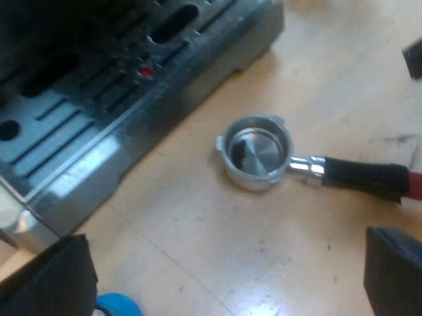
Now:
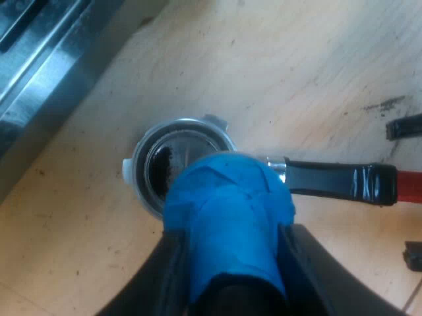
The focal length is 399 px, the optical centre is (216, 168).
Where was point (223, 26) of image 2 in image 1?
[284, 83]
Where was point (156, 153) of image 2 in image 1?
[236, 142]
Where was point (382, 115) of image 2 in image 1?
[398, 146]
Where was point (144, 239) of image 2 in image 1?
[221, 206]
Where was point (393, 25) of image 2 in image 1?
[403, 90]
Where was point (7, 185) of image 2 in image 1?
[145, 147]
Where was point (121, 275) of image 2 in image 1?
[203, 227]
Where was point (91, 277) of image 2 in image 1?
[183, 225]
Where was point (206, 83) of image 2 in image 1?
[270, 114]
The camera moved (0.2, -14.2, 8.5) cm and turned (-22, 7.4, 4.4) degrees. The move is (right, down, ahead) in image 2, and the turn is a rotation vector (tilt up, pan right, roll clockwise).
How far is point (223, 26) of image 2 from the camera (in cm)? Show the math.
Match in image 1: (284, 83)
Lens distortion: small
With the camera's turn undone = (284, 83) rotated by (22, -7.4, -4.4) degrees = (224, -103)
Shift in y = -103 − 26 = -129 px
Pixels from centre = -103 − 168 = -271 px
Depth = (focal length × move down − pixels from centre × move ahead) ÷ shift = (399 × (-14.2) − (-271) × 8.5) ÷ (-129) = (-5665.8 − (-2303.5)) ÷ (-129) = -3362.3 ÷ (-129) = 26.1 cm
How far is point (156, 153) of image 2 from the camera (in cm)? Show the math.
Match in image 1: (236, 142)
Lens distortion: small
With the camera's turn undone = (236, 142) rotated by (22, -7.4, -4.4) degrees = (174, -24)
Shift in y = -24 − 153 = -177 px
Pixels from centre = -24 − 168 = -192 px
Depth = (focal length × move down − pixels from centre × move ahead) ÷ shift = (399 × (-14.2) − (-192) × 8.5) ÷ (-177) = (-5665.8 − (-1632)) ÷ (-177) = -4033.8 ÷ (-177) = 22.8 cm
